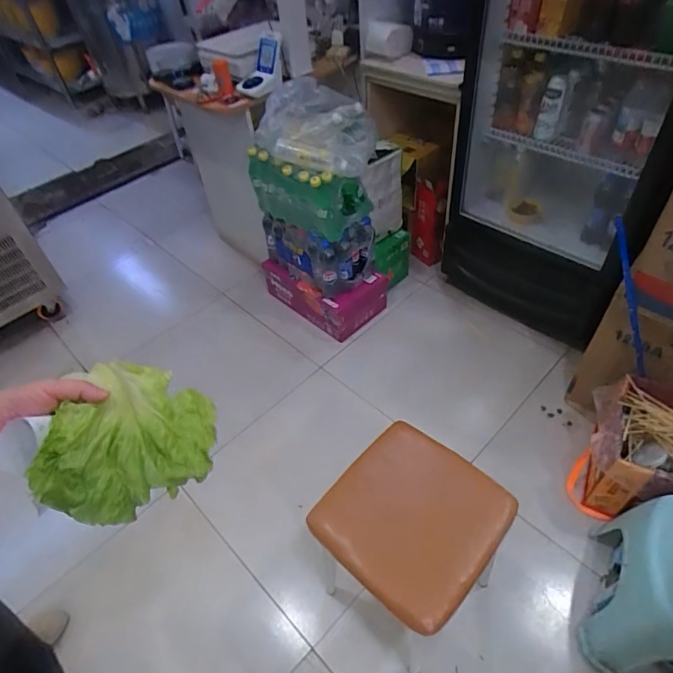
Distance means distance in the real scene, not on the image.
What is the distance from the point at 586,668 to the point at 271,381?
1.208m

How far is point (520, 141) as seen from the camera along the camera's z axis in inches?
57.34

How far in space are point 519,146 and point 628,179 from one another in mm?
350

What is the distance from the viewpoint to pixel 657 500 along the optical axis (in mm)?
1009

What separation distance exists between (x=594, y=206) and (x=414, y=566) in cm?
116.9

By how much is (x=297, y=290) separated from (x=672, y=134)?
122.1cm

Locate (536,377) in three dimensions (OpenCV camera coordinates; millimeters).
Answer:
(675, 139, 1557)

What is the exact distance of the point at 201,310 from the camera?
82.19 inches

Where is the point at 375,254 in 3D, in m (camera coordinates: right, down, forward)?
(0.152, -0.320, 1.800)

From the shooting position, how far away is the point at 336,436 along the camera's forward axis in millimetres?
1498

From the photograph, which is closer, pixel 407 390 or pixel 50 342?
pixel 407 390

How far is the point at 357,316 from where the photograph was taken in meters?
1.725

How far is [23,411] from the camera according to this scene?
439 mm

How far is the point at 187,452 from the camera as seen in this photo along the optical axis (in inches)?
20.10

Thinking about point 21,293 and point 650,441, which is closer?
point 650,441

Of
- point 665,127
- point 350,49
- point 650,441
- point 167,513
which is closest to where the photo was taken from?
point 665,127

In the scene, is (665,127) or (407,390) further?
(407,390)

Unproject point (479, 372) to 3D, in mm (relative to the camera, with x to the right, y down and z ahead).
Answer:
(503, 127, 1626)

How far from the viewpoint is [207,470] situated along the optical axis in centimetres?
50.1

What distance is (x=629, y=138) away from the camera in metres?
1.248

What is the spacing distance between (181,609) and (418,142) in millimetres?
1789

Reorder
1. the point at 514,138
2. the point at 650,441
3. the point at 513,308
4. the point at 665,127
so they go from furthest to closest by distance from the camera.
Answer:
the point at 513,308 > the point at 514,138 > the point at 650,441 > the point at 665,127

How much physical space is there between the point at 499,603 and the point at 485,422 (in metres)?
0.535
